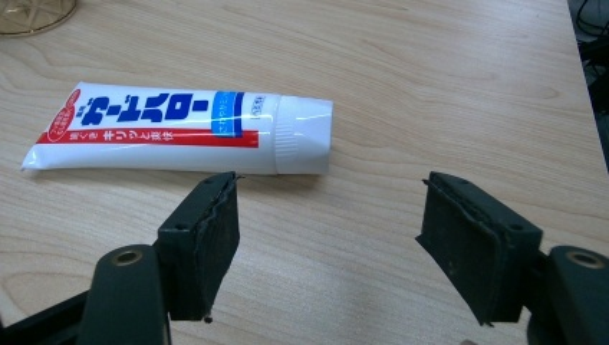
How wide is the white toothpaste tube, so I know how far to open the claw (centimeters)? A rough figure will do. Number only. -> 4
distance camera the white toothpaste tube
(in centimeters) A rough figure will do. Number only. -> 15
